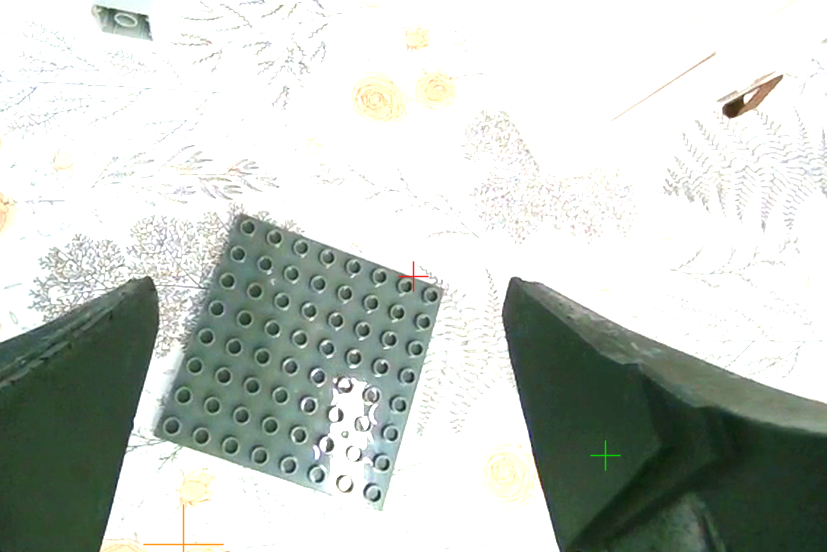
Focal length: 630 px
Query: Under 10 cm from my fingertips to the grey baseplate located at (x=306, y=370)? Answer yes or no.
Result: No.
